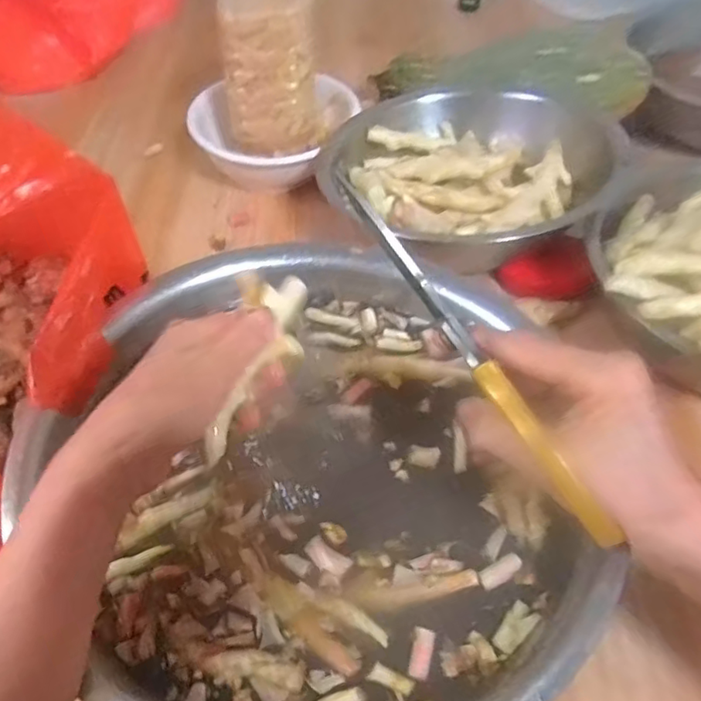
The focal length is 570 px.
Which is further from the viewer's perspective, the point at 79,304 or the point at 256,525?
the point at 79,304

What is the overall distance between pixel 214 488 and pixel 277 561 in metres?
0.06

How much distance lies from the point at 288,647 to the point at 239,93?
22.45 inches

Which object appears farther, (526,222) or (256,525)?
(526,222)

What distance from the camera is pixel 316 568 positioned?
336mm

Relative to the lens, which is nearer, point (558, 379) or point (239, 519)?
point (558, 379)

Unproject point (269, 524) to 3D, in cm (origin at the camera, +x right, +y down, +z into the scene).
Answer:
(-5.3, 11.1, 34.8)

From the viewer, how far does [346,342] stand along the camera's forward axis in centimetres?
45.4

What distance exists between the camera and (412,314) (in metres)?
0.48

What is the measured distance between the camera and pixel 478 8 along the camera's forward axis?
1.04 m

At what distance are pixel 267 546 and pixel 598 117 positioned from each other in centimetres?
57.1

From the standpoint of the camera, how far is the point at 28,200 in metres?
0.30

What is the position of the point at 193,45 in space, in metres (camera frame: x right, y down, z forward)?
(-0.258, -0.467, 0.950)

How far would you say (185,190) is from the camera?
2.320 ft

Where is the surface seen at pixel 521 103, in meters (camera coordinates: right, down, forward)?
(0.165, -0.248, 0.694)

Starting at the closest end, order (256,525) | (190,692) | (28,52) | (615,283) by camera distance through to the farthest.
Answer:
(190,692) → (256,525) → (615,283) → (28,52)

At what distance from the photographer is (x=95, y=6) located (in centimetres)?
84.8

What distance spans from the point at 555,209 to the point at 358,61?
20.81 inches

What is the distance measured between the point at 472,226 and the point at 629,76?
0.25 metres

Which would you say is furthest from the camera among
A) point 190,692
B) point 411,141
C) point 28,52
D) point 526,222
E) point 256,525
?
point 28,52

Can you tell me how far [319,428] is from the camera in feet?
1.32

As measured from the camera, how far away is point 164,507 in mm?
344

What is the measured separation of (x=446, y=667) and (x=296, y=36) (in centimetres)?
58.9
